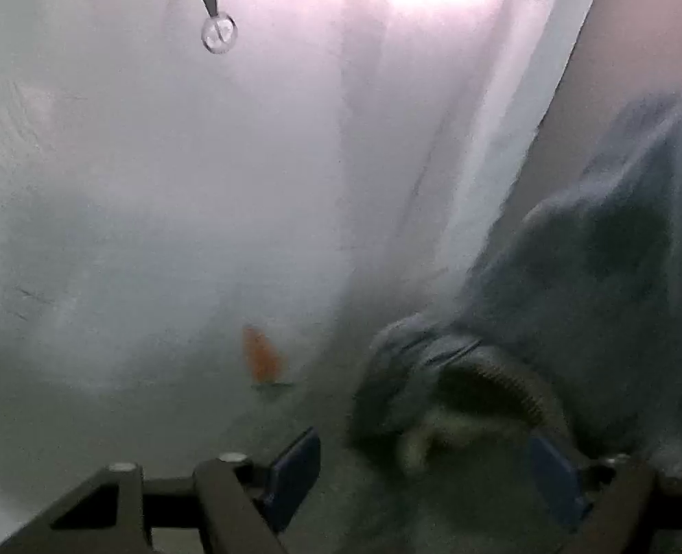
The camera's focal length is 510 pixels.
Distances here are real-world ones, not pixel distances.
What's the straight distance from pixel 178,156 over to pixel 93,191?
2.8 in.

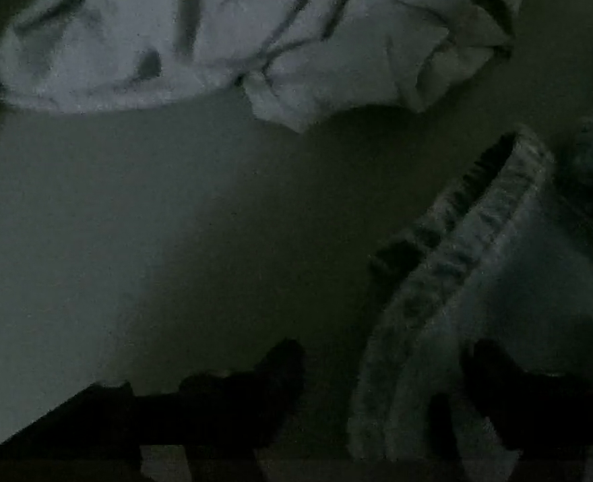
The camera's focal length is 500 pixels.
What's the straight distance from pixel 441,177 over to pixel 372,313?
2.8 in.

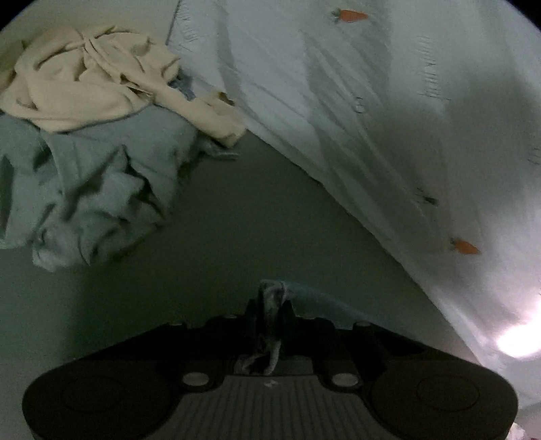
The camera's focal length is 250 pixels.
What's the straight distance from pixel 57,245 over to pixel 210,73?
17.4 in.

